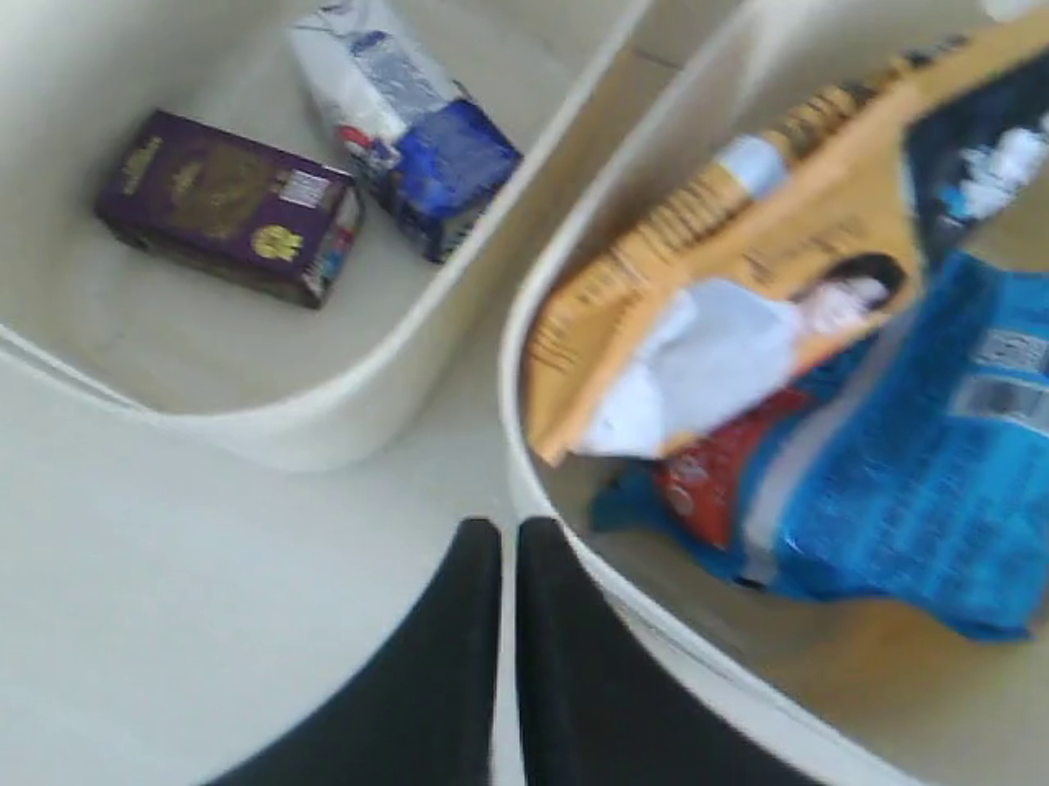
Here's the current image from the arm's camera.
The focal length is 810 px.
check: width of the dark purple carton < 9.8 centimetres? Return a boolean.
True
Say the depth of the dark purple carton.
About 30.4 centimetres.
